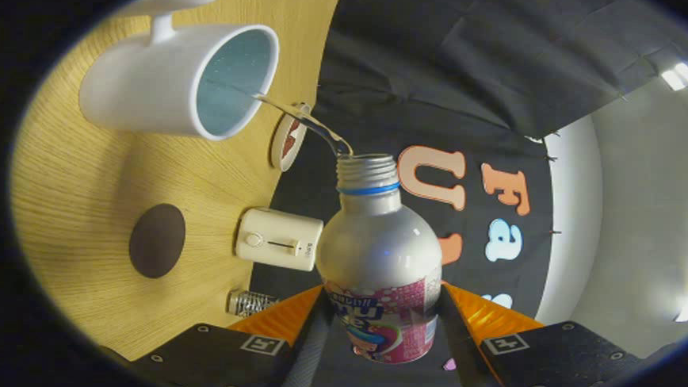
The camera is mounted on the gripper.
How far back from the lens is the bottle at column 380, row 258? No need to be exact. The depth is 10 cm.
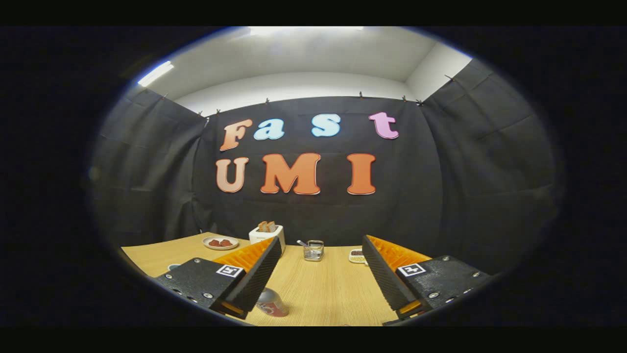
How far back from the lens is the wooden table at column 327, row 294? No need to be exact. The depth is 36 cm.
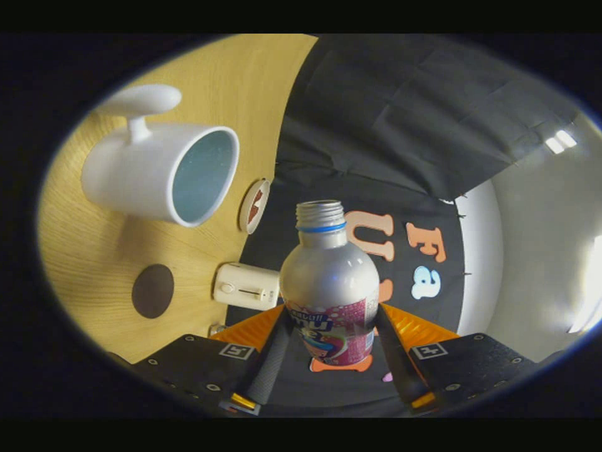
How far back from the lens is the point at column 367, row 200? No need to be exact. The depth is 97 cm.
